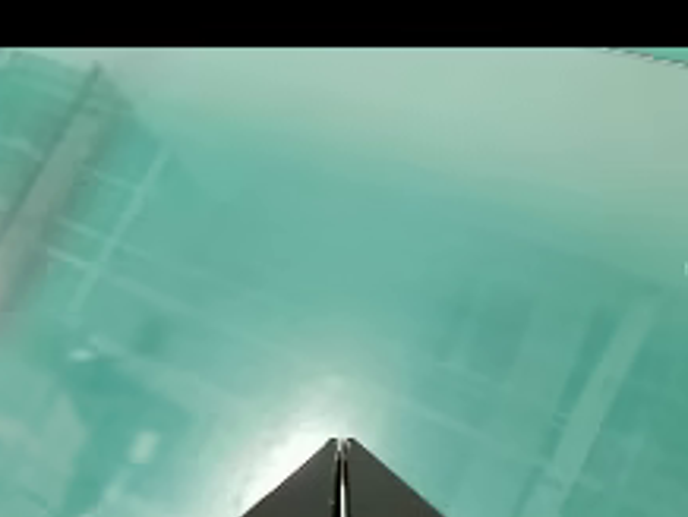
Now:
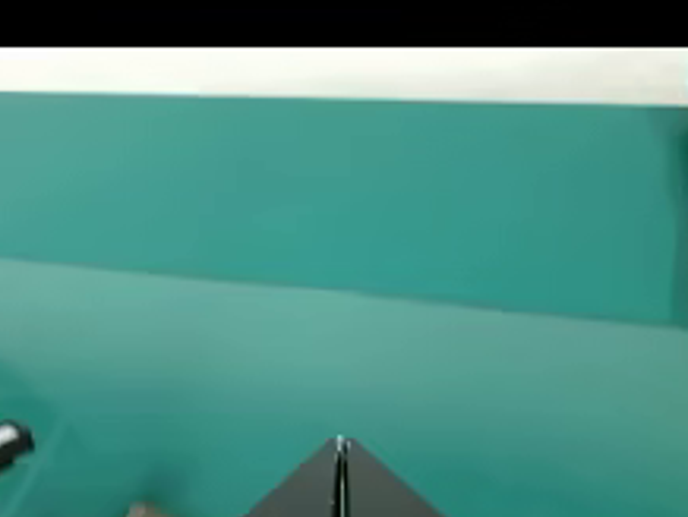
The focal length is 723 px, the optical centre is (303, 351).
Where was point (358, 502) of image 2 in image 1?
on the gripper
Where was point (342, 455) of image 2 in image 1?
on the gripper
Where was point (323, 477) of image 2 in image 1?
on the gripper
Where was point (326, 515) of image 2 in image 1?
on the gripper
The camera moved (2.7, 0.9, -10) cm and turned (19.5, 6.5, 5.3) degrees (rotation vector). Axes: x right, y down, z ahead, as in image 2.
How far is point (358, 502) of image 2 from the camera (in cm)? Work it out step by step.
Match in image 1: it moves with the camera, so can't triangulate
Estimated depth: about 14.1 cm
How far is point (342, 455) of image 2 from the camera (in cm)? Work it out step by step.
Match in image 1: it moves with the camera, so can't triangulate
Estimated depth: about 15.9 cm
